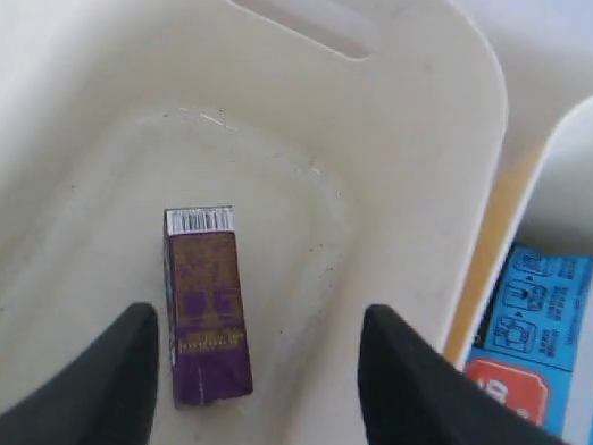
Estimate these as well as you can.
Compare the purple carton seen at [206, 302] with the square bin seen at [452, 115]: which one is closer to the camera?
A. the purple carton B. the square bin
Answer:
B. the square bin
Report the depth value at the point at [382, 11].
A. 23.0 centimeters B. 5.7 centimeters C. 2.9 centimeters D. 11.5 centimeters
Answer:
A. 23.0 centimeters
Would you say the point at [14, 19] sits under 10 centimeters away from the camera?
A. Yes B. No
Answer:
B. No
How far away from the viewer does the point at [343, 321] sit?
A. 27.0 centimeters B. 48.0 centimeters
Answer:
A. 27.0 centimeters
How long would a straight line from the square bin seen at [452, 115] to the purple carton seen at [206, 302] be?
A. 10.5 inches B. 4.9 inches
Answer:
B. 4.9 inches
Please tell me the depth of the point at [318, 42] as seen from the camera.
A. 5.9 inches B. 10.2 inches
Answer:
B. 10.2 inches
